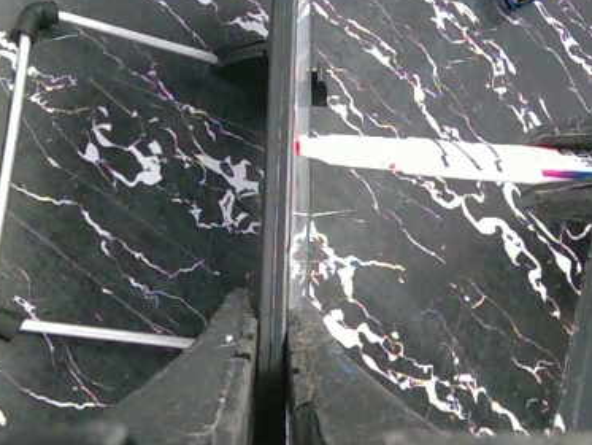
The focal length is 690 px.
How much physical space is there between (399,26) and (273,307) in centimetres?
40.8

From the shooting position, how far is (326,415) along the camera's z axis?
7.9 centimetres

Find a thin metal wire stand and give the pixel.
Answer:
[10, 156]

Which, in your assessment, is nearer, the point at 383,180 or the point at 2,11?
the point at 2,11

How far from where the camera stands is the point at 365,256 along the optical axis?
0.41 meters

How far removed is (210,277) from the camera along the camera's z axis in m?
0.34

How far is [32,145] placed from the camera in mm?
305

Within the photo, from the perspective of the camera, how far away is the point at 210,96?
1.226ft

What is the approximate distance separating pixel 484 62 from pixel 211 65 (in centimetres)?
26.3

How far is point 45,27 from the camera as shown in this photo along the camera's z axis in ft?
1.07

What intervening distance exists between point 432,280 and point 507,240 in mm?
91

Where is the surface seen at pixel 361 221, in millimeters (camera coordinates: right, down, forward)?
(39, 0, 413)

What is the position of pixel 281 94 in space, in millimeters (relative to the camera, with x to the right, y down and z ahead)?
(-3, -26, 141)

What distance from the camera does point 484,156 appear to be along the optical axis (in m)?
0.18

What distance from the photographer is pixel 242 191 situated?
1.206 ft

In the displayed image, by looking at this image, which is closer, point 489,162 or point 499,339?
point 489,162

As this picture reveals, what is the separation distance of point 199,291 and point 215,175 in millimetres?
64

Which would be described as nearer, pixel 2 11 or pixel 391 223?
pixel 2 11
